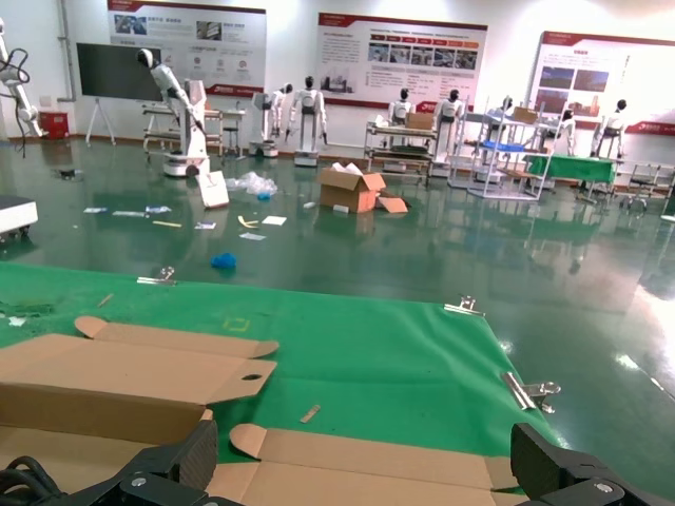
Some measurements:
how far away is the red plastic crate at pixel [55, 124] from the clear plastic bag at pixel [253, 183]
4.335 meters

